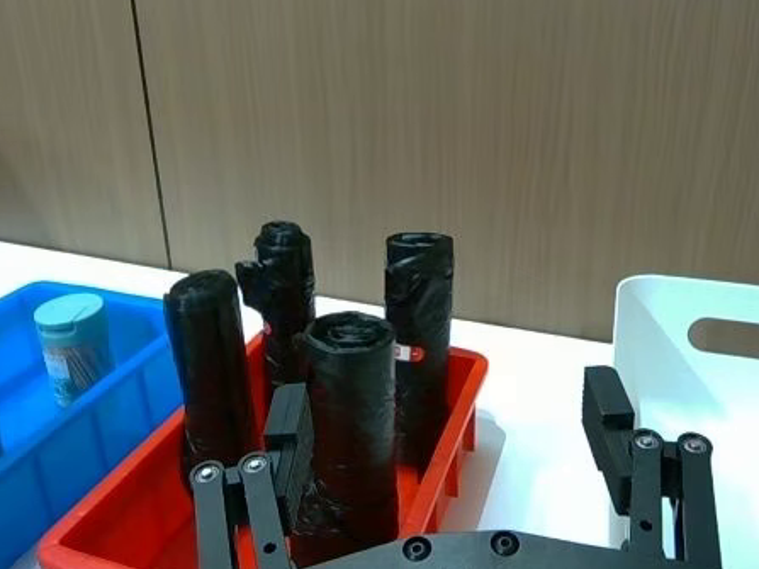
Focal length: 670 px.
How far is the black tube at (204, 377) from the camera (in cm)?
37.6
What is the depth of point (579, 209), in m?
0.591
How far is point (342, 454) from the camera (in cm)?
34.0
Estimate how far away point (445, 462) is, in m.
0.381
